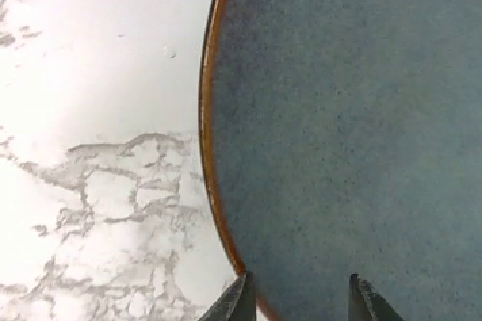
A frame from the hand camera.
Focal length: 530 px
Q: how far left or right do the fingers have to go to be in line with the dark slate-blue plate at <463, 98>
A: The sideways correction needed to align the end effector with the dark slate-blue plate at <463, 98> is 5.7 centimetres to the right.
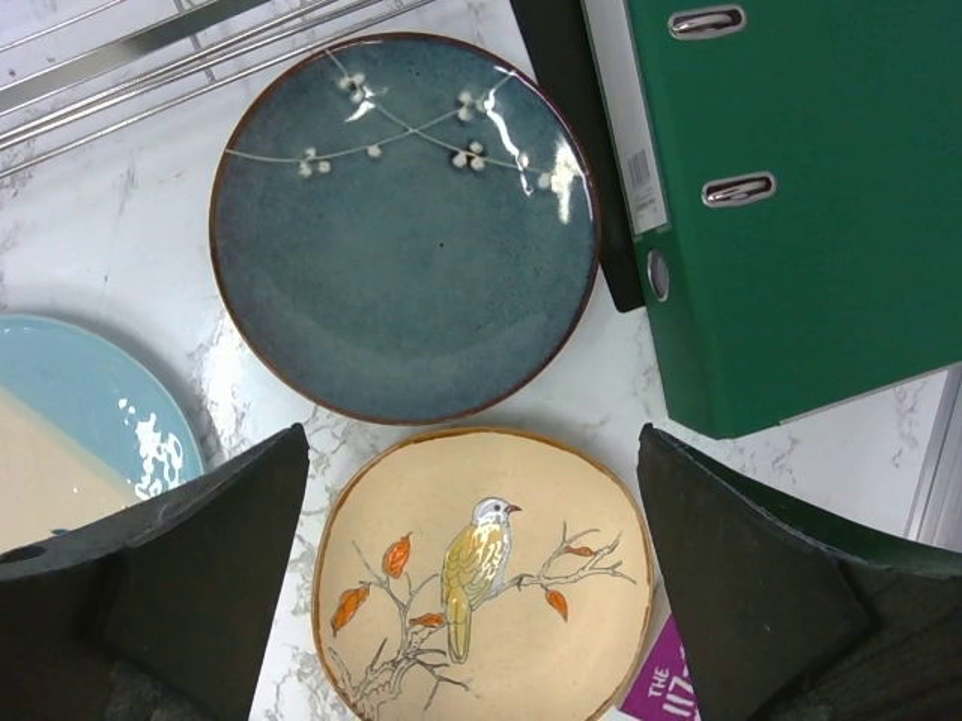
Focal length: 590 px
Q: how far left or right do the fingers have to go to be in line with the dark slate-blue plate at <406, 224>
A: The sideways correction needed to align the end effector with the dark slate-blue plate at <406, 224> is 3.8 centimetres to the left.
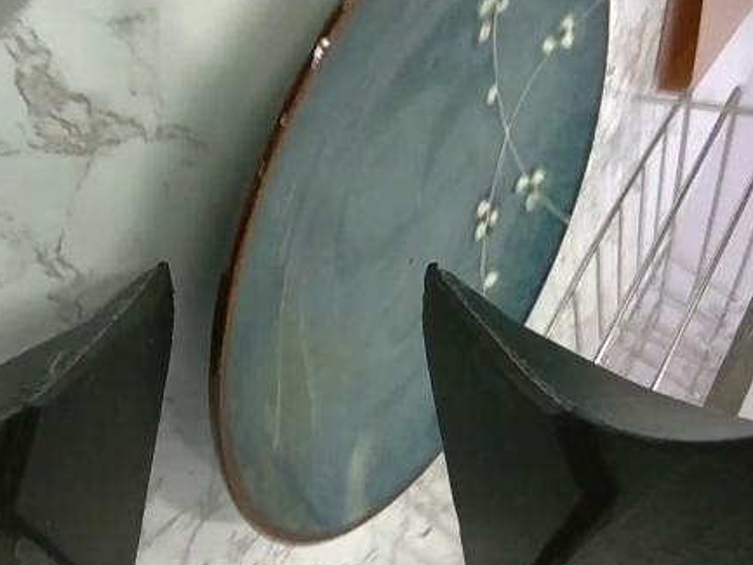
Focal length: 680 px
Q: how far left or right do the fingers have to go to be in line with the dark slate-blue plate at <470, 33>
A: The sideways correction needed to align the end effector with the dark slate-blue plate at <470, 33> is 5.3 centimetres to the right.
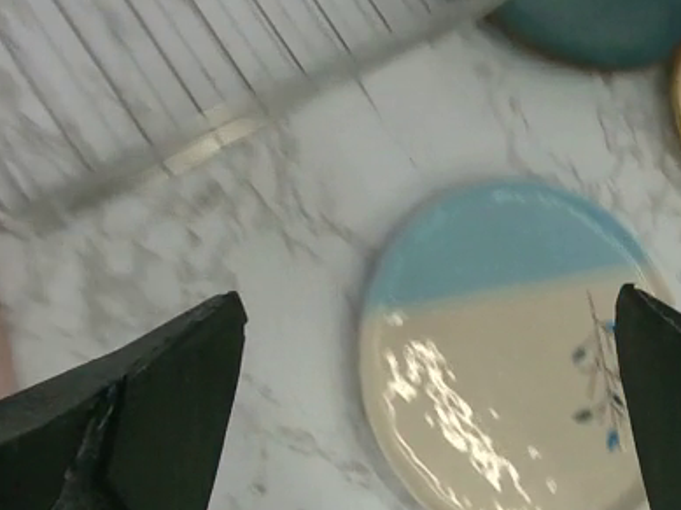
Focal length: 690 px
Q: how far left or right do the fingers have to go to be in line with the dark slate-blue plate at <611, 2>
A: The sideways correction needed to align the end effector with the dark slate-blue plate at <611, 2> is 12.9 centimetres to the right.
